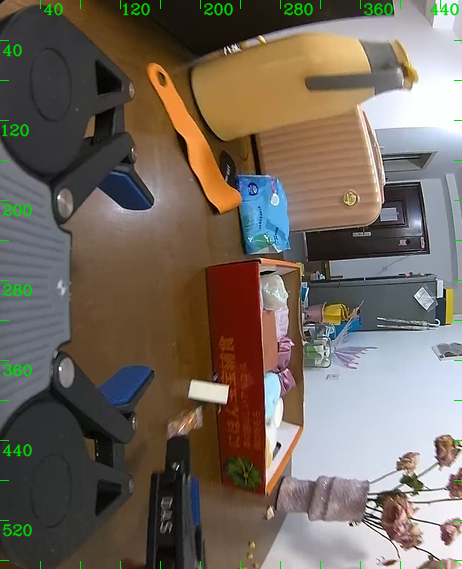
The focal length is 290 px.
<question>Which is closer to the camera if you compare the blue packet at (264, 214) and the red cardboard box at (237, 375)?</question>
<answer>the red cardboard box</answer>
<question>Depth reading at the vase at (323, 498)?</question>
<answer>0.552 metres</answer>
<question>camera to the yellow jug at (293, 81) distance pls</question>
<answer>0.296 metres</answer>
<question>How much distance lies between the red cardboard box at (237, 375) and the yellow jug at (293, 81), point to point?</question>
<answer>0.376 metres</answer>
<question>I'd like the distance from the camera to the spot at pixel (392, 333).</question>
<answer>2.627 metres</answer>
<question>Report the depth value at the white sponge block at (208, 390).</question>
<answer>0.307 metres</answer>
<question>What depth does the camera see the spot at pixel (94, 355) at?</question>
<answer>0.198 metres</answer>
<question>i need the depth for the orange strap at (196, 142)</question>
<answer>0.343 metres</answer>
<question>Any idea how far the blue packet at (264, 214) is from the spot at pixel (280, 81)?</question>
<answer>0.210 metres</answer>
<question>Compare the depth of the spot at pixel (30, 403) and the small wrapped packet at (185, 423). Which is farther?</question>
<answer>the small wrapped packet at (185, 423)</answer>
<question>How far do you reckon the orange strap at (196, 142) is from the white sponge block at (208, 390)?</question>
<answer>0.305 metres</answer>
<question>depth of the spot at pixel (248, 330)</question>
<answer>0.330 metres</answer>
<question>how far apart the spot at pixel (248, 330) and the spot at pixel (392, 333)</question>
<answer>2.860 metres</answer>
